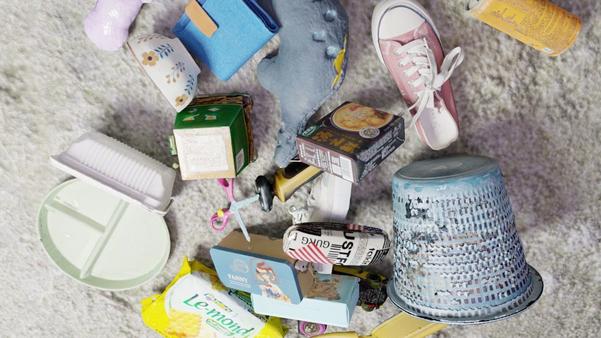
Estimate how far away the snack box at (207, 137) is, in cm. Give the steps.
Opposite edges: (169, 137), (252, 137)
Physical size ≈ 12.4 cm
Size in the image = 252 - 169 = 83 px
Focal length ≈ 430 px
Depth = focal length · physical size / size in the image = 430 · 12.4 / 83 = 64.2 cm
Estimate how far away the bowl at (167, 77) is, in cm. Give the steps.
Opposite edges: (139, 35), (190, 102)
Physical size ≈ 11.7 cm
Size in the image = √((190 - 139)² + (102 - 35)²) = 84 px
Depth = focal length · physical size / size in the image = 430 · 11.7 / 84 = 59.9 cm
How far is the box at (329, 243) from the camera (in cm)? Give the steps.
Opposite edges: (283, 240), (390, 247)
Physical size ≈ 15.9 cm
Size in the image = √((390 - 283)² + (247 - 240)²) = 107 px
Depth = focal length · physical size / size in the image = 430 · 15.9 / 107 = 63.9 cm
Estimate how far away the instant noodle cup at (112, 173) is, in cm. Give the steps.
Opposite edges: (52, 155), (168, 211)
Physical size ≈ 19.5 cm
Size in the image = √((168 - 52)² + (211 - 155)²) = 129 px
Depth = focal length · physical size / size in the image = 430 · 19.5 / 129 = 65.0 cm
